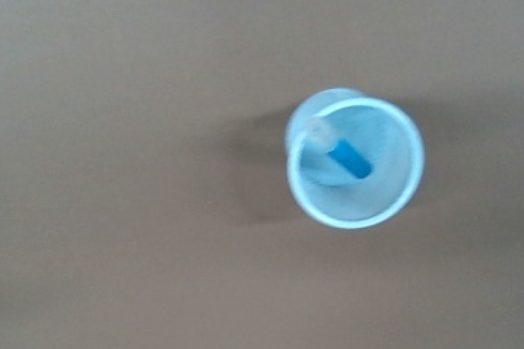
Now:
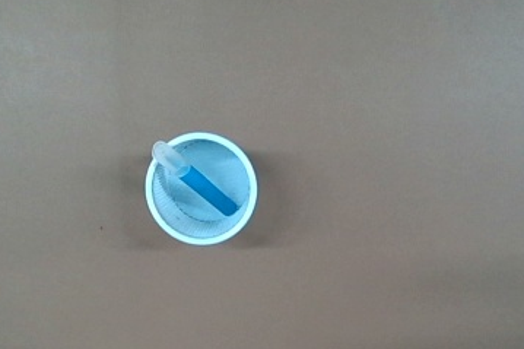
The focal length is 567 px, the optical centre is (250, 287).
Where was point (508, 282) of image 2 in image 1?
out of view
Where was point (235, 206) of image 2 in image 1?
[369, 168]
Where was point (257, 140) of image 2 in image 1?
[391, 87]
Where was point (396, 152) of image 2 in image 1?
out of view
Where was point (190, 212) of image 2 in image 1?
[316, 178]
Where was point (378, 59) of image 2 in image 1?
out of view
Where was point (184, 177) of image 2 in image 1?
[332, 152]
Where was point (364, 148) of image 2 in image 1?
[516, 84]
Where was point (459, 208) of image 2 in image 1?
out of view
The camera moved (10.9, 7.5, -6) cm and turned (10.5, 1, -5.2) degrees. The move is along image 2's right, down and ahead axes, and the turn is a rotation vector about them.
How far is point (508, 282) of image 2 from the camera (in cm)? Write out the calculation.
Match in image 1: out of view, so can't triangulate
Estimated depth ≈ 57.7 cm
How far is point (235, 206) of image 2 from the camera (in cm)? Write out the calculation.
Match in image 1: (369, 168)
Lens distortion: small
Without the rotation = (369, 168) rotated by (-10.5, -1, 5.2) degrees = (362, 284)
Disparity in x = 362 - 235 = 127 px
Pixels from centre = 362 - 250 = 112 px
Depth = (focal length * move right - pixels from centre * move ahead) / disparity = (567 * 10.9 - 112 * (-6)) / 127 = (6180.3 - (-672)) / 127 = 6852.3 / 127 = 54.0 cm
